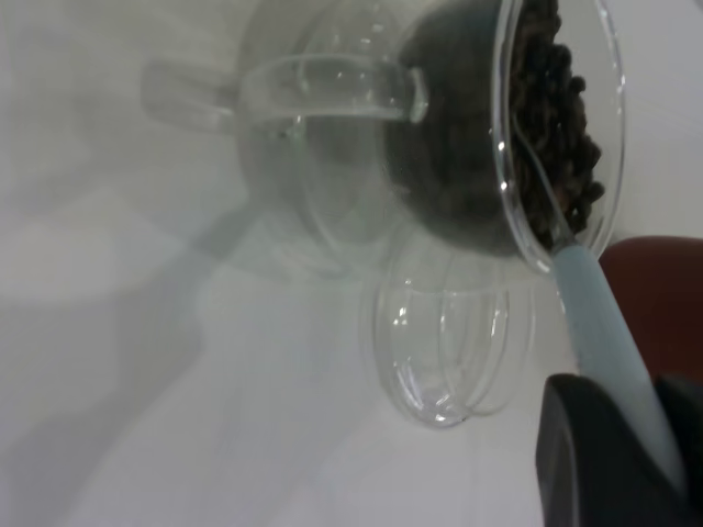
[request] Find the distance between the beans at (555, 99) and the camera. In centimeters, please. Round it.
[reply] Maybe 20 cm.
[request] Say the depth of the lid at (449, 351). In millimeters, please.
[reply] It's about 287 mm away.
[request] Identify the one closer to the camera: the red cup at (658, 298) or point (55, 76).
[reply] Closer: point (55, 76)
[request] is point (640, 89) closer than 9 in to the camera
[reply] No
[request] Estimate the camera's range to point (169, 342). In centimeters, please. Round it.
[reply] Maybe 18 cm.
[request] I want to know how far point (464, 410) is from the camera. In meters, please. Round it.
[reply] That's 0.30 m.
